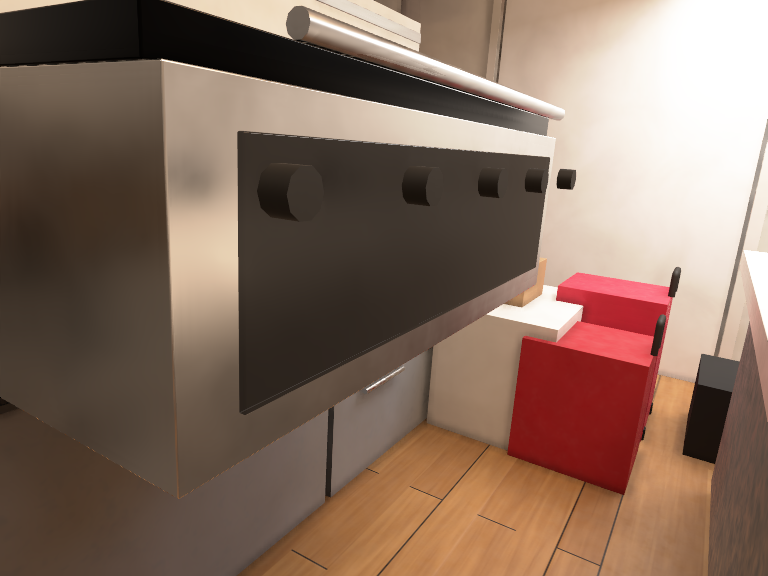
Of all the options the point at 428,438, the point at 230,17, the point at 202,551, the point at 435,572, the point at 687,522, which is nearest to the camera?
the point at 202,551

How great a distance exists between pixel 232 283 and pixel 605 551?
167.9 cm

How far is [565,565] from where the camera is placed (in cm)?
158.5

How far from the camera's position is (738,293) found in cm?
279.0

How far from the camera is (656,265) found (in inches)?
117.94

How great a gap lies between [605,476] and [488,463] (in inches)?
16.63

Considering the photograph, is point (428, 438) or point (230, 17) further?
point (428, 438)

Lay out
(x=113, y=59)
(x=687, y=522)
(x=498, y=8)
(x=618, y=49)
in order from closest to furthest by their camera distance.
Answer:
(x=113, y=59) < (x=687, y=522) < (x=618, y=49) < (x=498, y=8)

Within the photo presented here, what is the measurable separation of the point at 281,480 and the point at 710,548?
1273mm

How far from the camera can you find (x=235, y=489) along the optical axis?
1.404m

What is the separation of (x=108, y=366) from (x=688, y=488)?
2189 mm

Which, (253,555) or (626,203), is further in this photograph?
(626,203)

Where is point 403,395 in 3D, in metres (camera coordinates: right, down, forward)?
(0.079, 0.434, 2.167)

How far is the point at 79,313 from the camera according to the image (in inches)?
17.47

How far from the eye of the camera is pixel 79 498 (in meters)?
1.027

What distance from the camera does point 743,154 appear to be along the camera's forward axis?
2.697 metres

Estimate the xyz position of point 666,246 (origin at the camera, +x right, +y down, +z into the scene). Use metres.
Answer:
(1.554, -0.228, 2.953)

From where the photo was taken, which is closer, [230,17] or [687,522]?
[230,17]

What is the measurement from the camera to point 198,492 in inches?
50.86

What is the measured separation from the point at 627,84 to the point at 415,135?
2.779m

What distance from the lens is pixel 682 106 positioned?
110.11 inches

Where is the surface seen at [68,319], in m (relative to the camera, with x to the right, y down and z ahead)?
(-0.267, 0.027, 0.455)

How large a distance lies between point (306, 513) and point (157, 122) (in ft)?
5.244
